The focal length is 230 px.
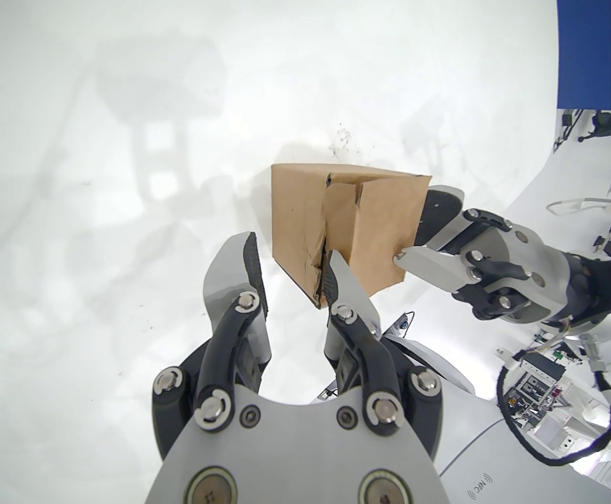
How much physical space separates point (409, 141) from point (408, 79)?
0.05 m

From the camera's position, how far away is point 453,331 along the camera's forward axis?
2.54 metres

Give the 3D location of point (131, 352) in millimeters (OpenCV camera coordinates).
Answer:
(-142, 81, 189)

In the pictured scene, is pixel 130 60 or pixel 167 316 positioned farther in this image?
pixel 167 316

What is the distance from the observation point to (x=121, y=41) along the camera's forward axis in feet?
0.35

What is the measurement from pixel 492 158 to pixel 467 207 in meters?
0.07

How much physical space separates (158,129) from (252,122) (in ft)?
0.20

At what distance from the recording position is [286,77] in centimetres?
15.1

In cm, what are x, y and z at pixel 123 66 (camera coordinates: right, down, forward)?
(-9.2, -10.2, 11.1)

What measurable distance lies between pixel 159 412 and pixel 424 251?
155 millimetres

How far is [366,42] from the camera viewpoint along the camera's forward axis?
165 mm

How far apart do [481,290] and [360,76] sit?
18.2 centimetres

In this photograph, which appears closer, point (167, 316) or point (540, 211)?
point (167, 316)

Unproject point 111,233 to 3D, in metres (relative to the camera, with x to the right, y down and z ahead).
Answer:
(-0.123, -0.017, 0.146)

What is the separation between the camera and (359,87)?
7.03 inches

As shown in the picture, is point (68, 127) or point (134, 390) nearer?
point (68, 127)

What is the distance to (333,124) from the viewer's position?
0.600 ft

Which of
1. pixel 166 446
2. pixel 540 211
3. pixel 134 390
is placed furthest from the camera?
pixel 540 211

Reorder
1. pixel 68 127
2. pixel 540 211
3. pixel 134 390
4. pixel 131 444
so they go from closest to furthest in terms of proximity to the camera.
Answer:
pixel 68 127 < pixel 134 390 < pixel 131 444 < pixel 540 211

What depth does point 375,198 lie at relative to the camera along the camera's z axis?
0.402 feet

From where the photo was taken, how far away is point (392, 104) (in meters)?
0.20

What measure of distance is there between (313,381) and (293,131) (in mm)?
313

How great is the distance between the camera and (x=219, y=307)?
91 mm
